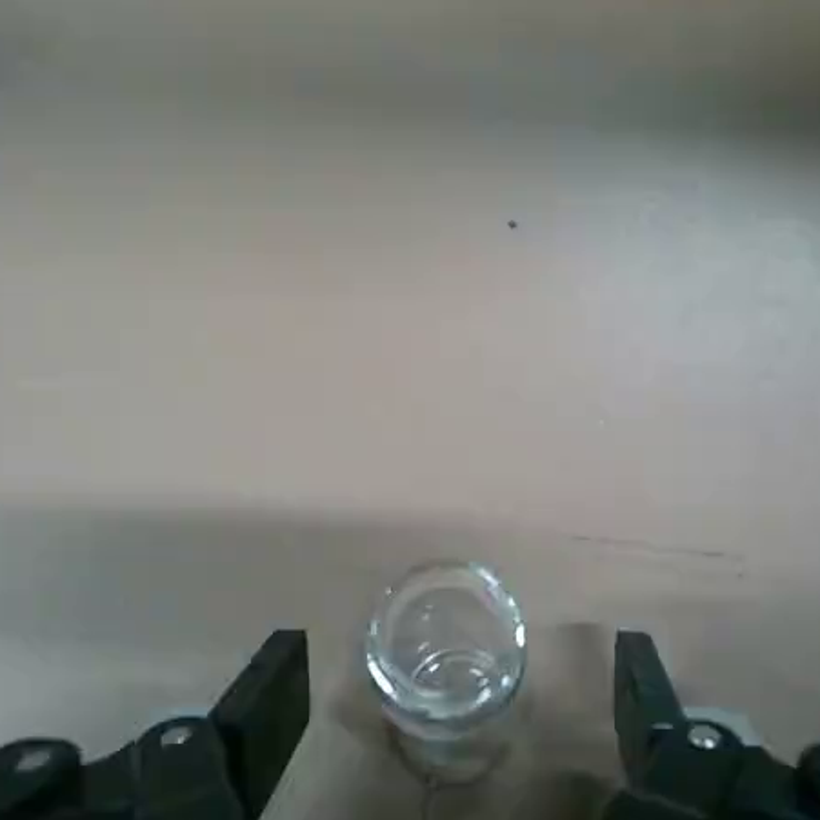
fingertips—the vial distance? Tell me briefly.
Approximately 48 millimeters.
